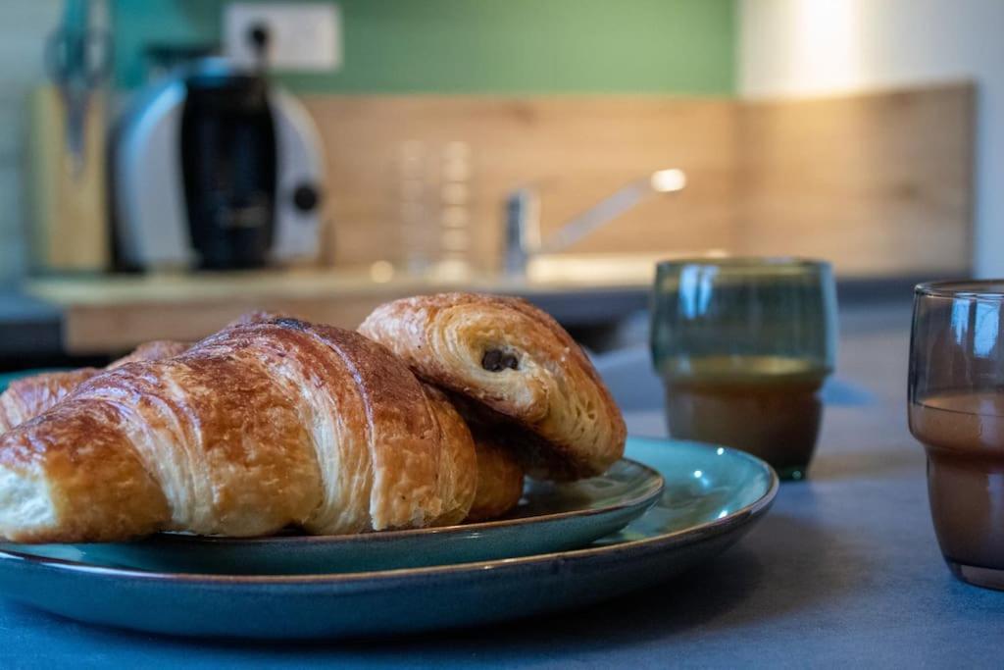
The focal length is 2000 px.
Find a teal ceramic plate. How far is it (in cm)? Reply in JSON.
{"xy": [405, 549], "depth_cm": 57.9}
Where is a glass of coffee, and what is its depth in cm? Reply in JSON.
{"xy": [746, 352], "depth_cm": 79.9}
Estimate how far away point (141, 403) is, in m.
0.579
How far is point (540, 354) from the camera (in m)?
0.631
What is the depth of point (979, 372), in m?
0.610
